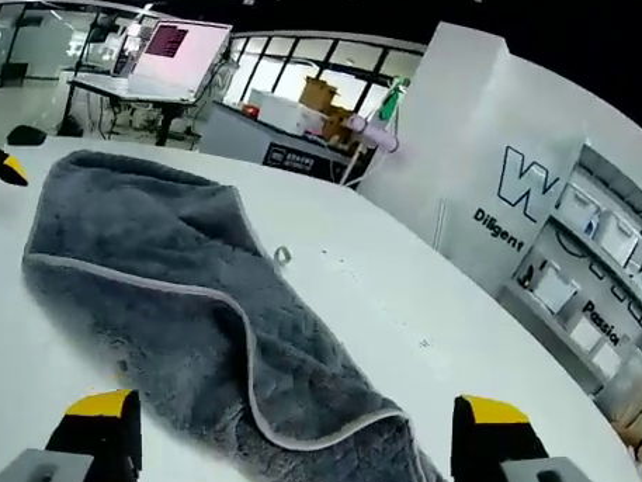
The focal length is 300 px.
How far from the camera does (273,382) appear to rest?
0.209m

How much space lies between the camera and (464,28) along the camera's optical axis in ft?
7.565

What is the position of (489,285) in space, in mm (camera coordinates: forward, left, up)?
(2485, -1616, -406)

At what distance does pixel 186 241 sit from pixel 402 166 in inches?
112.00

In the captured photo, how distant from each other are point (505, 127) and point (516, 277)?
1474 mm

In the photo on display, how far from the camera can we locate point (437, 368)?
36.9cm

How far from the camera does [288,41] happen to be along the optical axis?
4951 mm

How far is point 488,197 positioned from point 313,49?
4.064m

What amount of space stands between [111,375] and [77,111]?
3.984 meters

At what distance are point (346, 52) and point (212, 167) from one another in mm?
4643

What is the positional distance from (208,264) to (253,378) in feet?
0.529

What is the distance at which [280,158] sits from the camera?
2.420 metres

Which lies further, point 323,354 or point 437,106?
point 437,106

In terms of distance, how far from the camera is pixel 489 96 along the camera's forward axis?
2334 mm

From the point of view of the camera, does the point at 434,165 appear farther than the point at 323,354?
Yes

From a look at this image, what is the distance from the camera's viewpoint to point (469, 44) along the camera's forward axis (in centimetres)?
231.1

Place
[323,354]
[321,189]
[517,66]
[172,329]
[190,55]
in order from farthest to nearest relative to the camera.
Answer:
[517,66]
[321,189]
[190,55]
[323,354]
[172,329]

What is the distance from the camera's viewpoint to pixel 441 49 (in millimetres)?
2524

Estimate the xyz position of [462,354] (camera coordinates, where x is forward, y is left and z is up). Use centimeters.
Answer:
(43.3, -24.3, -18.7)

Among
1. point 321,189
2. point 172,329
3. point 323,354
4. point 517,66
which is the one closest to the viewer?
point 172,329

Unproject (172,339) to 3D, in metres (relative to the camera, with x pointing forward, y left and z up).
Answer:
(0.201, 0.115, -0.076)

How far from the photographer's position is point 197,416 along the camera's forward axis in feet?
0.536
